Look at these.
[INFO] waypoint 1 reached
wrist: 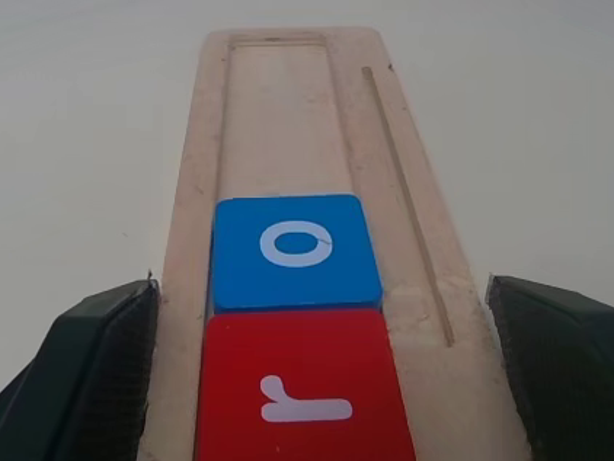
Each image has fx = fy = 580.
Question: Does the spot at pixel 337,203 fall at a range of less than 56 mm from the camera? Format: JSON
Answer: {"answer": false}

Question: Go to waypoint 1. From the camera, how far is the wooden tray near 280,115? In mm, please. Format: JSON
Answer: {"answer_mm": 166}

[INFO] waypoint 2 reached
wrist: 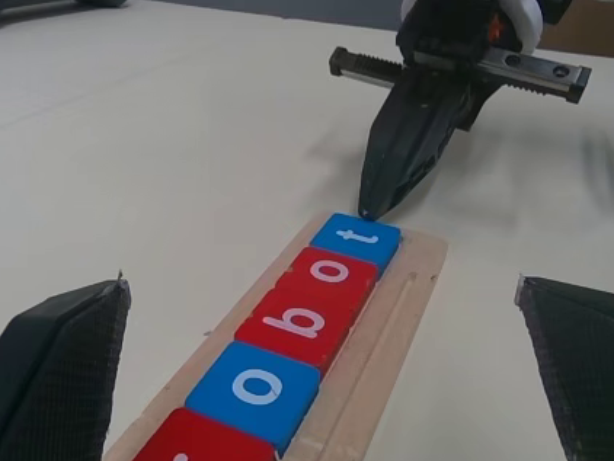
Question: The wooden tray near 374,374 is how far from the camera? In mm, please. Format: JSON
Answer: {"answer_mm": 181}

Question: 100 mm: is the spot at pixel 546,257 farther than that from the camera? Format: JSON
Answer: {"answer": true}

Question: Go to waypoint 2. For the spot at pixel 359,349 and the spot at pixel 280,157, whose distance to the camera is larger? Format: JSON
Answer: {"answer": "spot at pixel 280,157"}

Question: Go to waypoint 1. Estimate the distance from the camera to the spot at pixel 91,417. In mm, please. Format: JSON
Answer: {"answer_mm": 67}

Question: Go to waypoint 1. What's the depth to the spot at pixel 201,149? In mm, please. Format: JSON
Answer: {"answer_mm": 147}

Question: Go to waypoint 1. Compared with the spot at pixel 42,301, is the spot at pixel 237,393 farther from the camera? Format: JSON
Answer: {"answer": false}

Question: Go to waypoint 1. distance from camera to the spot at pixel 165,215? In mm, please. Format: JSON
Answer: {"answer_mm": 137}

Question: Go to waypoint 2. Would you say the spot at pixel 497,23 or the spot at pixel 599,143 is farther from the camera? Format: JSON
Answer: {"answer": "spot at pixel 599,143"}

